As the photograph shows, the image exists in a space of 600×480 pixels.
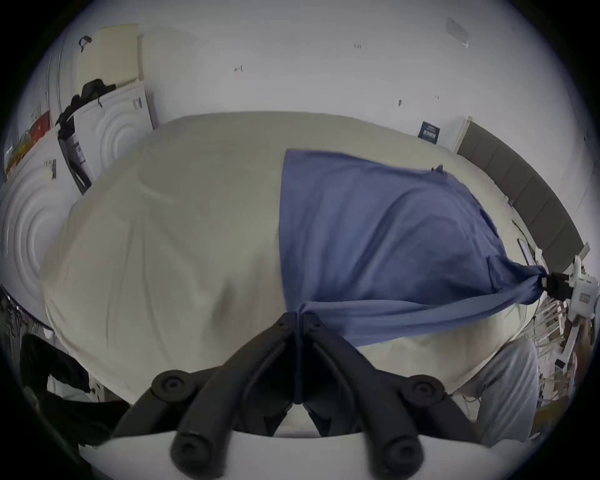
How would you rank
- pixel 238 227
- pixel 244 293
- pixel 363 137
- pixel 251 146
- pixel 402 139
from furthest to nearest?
1. pixel 402 139
2. pixel 363 137
3. pixel 251 146
4. pixel 238 227
5. pixel 244 293

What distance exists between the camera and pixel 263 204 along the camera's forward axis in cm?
28.3

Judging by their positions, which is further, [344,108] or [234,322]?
[344,108]

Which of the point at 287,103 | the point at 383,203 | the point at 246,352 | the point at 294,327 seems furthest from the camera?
the point at 287,103

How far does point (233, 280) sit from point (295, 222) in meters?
0.12

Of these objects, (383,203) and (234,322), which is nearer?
(234,322)

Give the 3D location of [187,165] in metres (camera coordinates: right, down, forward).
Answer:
(-0.282, -0.188, 0.357)

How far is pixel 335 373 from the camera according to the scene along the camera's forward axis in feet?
0.19

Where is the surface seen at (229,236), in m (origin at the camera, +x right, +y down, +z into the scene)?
(-0.102, -0.007, 0.240)

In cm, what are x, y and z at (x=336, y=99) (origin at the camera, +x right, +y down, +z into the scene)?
(21.0, -82.4, 80.9)

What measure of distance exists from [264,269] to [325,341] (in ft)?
0.49

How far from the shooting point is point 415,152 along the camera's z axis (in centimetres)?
59.8

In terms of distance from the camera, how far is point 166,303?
6.78 inches

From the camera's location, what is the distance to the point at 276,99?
2.658 feet

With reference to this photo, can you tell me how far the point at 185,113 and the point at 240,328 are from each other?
51.60 inches

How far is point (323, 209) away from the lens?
275 millimetres

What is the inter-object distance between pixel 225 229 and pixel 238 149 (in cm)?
28.7

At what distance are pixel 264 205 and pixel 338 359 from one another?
0.838 feet

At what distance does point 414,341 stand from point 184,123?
113.2cm

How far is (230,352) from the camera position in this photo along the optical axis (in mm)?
154

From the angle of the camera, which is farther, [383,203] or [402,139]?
[402,139]

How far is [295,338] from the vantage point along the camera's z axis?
0.293 feet

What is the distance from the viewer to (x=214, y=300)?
0.18 m
